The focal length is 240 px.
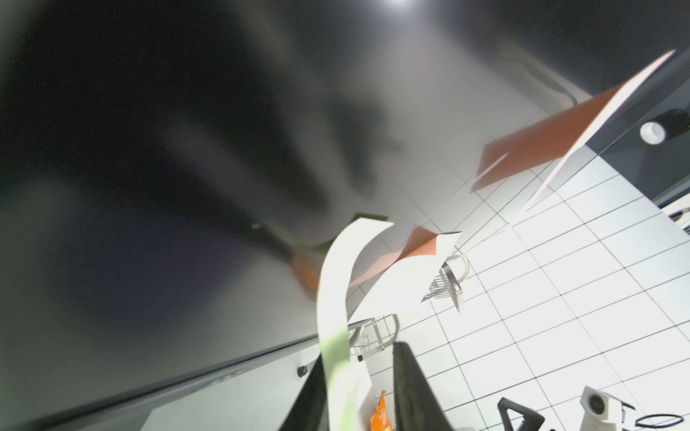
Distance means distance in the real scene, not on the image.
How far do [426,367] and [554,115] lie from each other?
80.3 centimetres

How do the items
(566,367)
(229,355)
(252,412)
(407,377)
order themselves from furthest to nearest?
(566,367)
(252,412)
(229,355)
(407,377)

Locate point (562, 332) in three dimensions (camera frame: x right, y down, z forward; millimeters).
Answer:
(547, 287, 630)

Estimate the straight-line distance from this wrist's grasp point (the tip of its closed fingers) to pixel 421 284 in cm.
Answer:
10.8

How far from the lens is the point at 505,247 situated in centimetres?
74.9

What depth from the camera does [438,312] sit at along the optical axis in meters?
0.762

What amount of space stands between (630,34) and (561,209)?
86.3 cm

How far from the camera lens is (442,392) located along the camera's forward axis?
0.689m

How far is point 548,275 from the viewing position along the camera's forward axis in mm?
684

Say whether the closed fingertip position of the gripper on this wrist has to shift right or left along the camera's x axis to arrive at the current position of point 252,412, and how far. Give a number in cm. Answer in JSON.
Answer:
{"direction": "left", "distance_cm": 14.1}

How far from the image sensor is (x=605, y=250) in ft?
2.141

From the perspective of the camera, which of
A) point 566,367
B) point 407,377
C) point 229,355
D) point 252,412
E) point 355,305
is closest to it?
point 407,377

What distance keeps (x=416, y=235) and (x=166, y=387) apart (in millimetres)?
113

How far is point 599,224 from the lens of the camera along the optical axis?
67.6 cm

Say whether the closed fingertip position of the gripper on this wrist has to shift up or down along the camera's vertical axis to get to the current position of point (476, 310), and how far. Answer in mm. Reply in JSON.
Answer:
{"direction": "down", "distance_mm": 214}

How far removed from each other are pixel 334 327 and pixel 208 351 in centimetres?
4.7

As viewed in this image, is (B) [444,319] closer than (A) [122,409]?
No

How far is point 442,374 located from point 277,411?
0.521 meters

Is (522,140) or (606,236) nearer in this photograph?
(522,140)

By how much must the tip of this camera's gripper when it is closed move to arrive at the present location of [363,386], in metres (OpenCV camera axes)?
(0.030, 0.396, 0.579)

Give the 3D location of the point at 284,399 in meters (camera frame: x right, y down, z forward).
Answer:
(-0.114, 0.287, 0.402)

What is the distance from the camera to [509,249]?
743mm

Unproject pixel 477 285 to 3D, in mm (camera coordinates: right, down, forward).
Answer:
(383, 202, 746)

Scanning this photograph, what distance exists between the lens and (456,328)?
28.68 inches

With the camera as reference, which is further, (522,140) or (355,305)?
(355,305)

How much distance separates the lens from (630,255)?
0.628 metres

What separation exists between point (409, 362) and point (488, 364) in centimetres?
76.8
